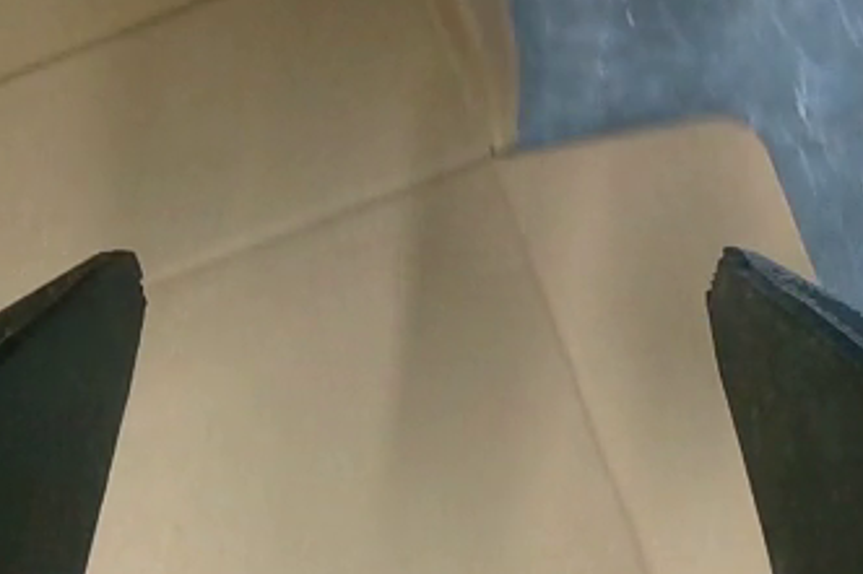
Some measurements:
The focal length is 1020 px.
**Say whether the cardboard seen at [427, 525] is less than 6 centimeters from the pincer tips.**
Nope.

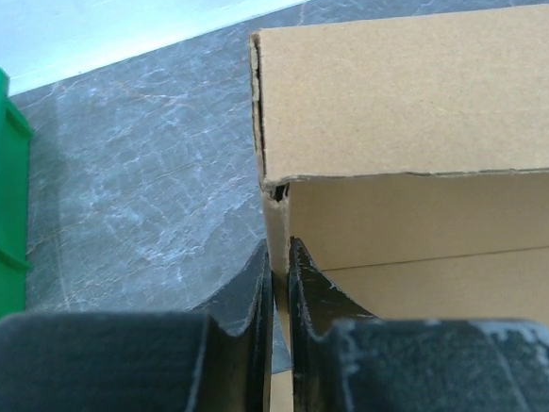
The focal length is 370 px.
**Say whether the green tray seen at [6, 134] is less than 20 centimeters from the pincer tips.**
Nope.

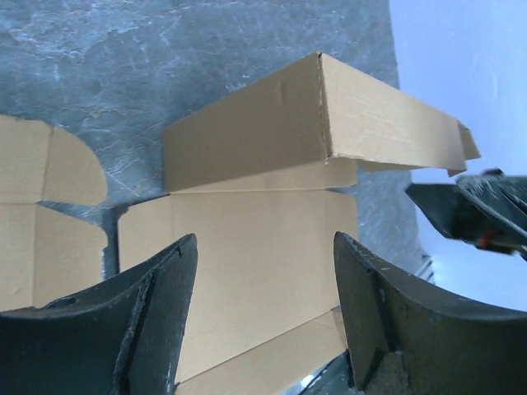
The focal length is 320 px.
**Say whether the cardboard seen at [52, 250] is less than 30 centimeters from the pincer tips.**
Yep.

